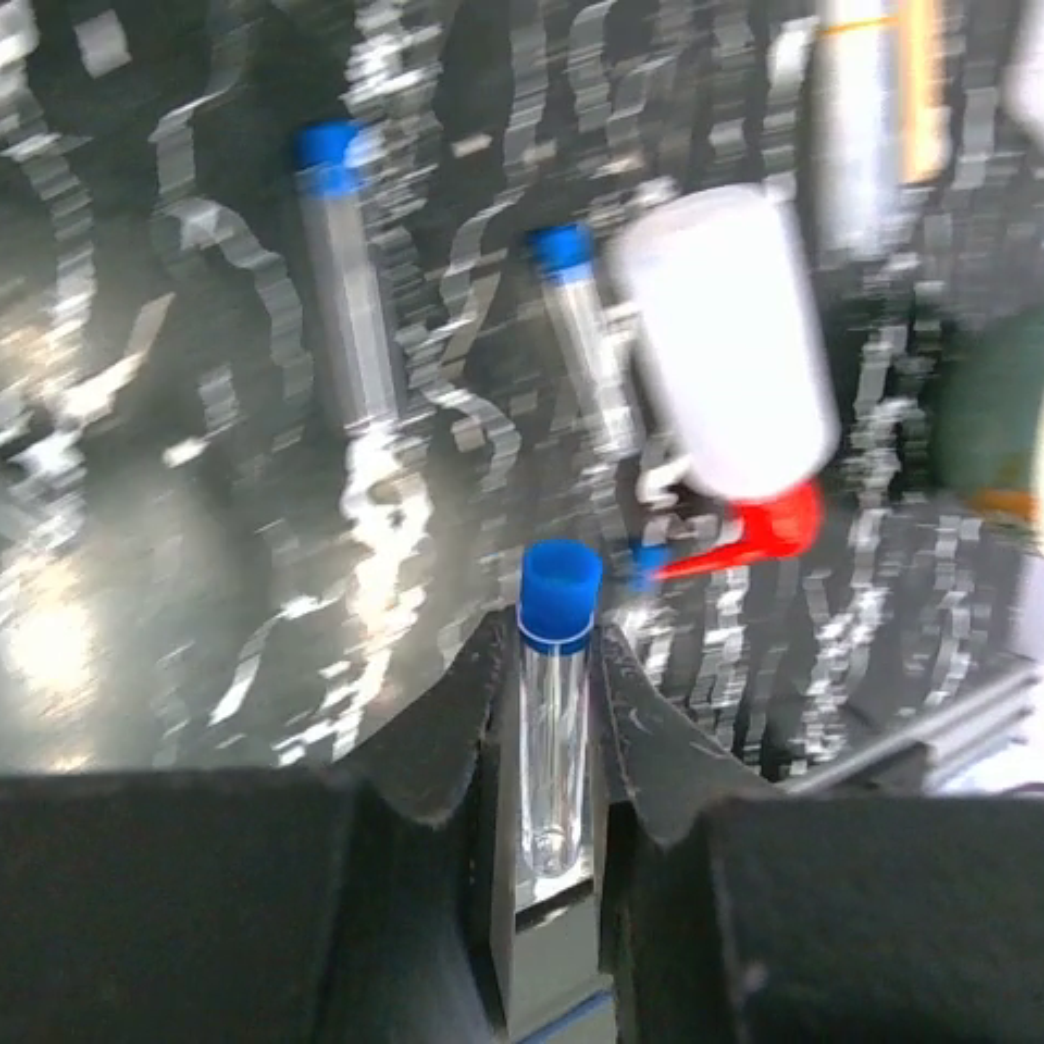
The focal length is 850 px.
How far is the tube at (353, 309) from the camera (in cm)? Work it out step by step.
Actual size ~ 8.3 cm
Opposite edges: (330, 122), (368, 426)
Apparent size = sqrt((368 - 330)**2 + (426 - 122)**2) = 306 px
Depth = focal length * actual size / apparent size = 850 * 8.3 / 306 = 23.1 cm
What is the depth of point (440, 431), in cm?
27.3
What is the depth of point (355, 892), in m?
0.046
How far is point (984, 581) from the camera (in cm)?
60.3
